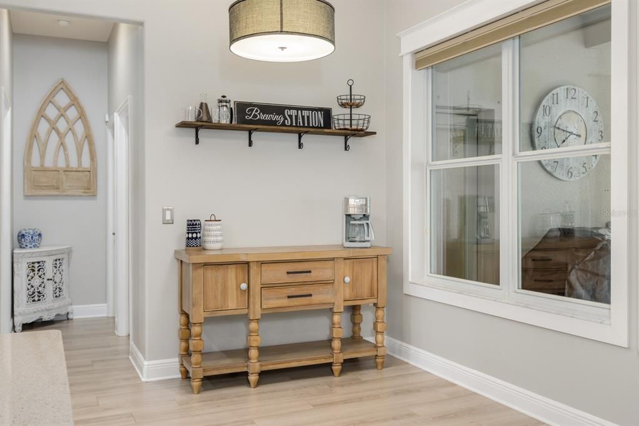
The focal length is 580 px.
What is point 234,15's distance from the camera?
8.78 ft

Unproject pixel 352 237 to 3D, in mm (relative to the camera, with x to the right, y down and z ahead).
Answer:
(237, 175, 4117)

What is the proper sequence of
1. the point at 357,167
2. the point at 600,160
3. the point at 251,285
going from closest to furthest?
1. the point at 600,160
2. the point at 251,285
3. the point at 357,167

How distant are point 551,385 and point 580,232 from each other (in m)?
0.82

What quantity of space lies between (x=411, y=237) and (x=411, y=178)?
1.41ft

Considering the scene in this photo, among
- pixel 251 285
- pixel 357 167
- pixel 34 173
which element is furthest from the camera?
pixel 34 173

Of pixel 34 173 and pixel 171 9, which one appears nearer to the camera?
pixel 171 9

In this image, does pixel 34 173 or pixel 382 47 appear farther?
pixel 34 173

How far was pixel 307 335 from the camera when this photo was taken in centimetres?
435

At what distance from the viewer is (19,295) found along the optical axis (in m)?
5.36

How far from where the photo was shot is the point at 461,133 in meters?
3.89

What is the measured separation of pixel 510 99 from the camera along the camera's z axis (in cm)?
341

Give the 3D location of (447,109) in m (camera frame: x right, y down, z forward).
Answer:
(0.89, -0.72, 4.04)

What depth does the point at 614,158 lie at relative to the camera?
2.69m

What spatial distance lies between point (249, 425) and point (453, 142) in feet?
7.35

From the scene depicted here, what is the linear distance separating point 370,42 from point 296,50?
175 cm

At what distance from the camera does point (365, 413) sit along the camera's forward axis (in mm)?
3217

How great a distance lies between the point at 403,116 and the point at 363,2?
98 centimetres

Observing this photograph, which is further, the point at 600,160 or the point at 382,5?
the point at 382,5

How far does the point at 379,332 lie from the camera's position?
13.3 ft

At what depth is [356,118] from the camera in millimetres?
4395

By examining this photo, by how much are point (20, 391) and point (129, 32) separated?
3.87 meters

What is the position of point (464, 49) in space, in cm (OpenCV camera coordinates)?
(92, -103, 366)
